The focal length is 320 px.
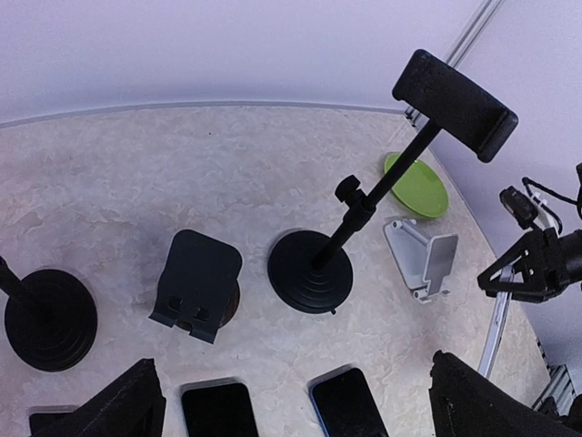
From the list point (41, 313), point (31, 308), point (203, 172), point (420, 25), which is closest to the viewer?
point (31, 308)

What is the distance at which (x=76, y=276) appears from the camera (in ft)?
0.994

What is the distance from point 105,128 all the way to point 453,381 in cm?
51.6

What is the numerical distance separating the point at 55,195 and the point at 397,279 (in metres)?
0.494

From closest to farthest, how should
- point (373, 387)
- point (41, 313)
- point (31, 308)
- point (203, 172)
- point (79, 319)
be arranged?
point (31, 308) → point (41, 313) → point (79, 319) → point (373, 387) → point (203, 172)

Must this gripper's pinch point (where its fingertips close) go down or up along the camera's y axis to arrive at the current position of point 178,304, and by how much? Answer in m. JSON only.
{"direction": "down", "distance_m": 0.033}

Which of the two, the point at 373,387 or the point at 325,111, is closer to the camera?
the point at 373,387

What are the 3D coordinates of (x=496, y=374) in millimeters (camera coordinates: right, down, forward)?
(337, 256, 413)

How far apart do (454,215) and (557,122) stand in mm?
303

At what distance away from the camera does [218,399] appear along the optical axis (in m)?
0.282

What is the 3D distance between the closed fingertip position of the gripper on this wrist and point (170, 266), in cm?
22.2

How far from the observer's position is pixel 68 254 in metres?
0.312

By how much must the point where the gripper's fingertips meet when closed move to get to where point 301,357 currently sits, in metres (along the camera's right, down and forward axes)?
(0.010, 0.107, 0.250)

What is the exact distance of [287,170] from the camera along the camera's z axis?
1.633ft

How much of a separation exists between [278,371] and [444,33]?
2.397 feet

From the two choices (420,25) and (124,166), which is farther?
(420,25)

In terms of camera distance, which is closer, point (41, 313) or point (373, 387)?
point (41, 313)

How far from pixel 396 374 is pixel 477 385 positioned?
34.8 centimetres

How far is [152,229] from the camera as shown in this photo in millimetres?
369

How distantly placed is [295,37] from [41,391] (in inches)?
24.51

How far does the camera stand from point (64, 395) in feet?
0.760

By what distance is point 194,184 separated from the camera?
426 millimetres

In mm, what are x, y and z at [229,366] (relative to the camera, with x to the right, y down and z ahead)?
(-66, 156, 313)

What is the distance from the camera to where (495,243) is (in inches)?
25.45

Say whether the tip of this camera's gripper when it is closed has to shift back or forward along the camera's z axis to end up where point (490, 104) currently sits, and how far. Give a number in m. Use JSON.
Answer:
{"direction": "forward", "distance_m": 0.062}

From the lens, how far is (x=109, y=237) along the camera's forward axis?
343mm

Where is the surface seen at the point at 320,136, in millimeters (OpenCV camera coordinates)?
(52, -151, 574)
